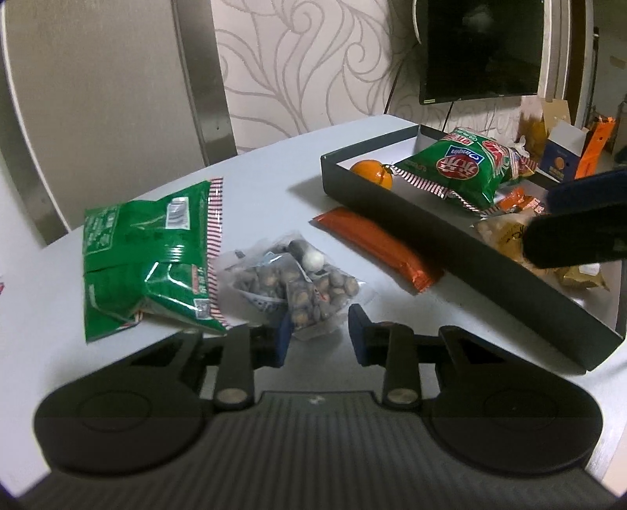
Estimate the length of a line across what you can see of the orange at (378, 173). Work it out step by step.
Actual span ≈ 3.6 cm
Endpoints: (356, 162), (392, 180)
Span in the image = √((392 - 356)² + (180 - 162)²) = 40 px
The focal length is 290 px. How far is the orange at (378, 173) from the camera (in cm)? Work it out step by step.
Depth = focal length · actual span / span in the image = 290 · 3.6 / 40 = 26.1 cm
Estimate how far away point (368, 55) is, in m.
0.550
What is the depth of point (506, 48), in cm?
66.0
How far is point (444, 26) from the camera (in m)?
0.498
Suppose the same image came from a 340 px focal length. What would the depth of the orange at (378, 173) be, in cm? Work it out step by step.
Depth = focal length · actual span / span in the image = 340 · 3.6 / 40 = 30.6 cm
